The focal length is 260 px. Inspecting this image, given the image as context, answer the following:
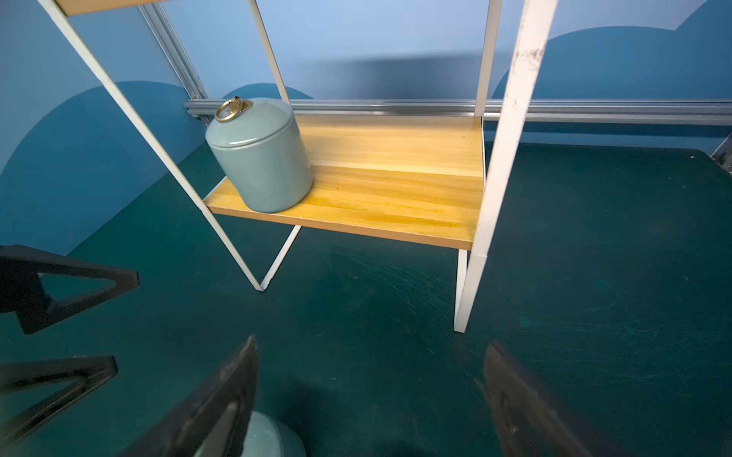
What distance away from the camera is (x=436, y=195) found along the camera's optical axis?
249 mm

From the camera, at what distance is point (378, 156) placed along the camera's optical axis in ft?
1.00

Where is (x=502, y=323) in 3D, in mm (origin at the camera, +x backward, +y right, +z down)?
(-323, 172, 123)

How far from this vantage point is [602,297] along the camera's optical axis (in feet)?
1.07

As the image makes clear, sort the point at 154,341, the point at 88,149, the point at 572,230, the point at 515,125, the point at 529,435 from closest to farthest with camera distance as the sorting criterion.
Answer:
1. the point at 529,435
2. the point at 515,125
3. the point at 154,341
4. the point at 572,230
5. the point at 88,149

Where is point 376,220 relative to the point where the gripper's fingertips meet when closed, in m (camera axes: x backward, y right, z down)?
(-0.142, 0.010, -0.049)

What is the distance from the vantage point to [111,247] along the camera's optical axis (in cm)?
52.0

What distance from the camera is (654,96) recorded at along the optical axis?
1.453 ft

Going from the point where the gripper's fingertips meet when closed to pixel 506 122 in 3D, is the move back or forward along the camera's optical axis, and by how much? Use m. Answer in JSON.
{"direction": "forward", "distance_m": 0.040}

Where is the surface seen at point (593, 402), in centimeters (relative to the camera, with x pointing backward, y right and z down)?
(-26.0, 23.2, 17.5)

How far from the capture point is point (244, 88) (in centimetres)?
69.5

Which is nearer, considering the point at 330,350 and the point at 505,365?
the point at 505,365

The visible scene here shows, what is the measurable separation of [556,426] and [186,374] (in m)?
0.42

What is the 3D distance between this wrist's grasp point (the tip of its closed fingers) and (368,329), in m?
0.26

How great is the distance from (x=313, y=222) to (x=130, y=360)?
1.129 ft

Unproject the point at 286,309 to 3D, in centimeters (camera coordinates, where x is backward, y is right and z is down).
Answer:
(-37.8, -11.6, 12.5)

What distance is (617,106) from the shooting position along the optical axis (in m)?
0.44

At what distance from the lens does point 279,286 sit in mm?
405

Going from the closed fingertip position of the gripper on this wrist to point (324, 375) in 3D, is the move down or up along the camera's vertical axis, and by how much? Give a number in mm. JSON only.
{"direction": "down", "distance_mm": 127}

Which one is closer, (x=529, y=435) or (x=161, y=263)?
(x=529, y=435)

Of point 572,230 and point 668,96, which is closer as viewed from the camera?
point 572,230

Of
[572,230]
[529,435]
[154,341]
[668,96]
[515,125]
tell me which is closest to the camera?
[529,435]

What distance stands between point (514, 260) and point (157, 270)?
0.60 meters

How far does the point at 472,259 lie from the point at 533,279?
20.6 centimetres

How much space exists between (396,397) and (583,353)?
8.52 inches

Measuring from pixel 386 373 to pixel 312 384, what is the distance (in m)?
0.09

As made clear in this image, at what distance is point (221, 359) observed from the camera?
341 millimetres
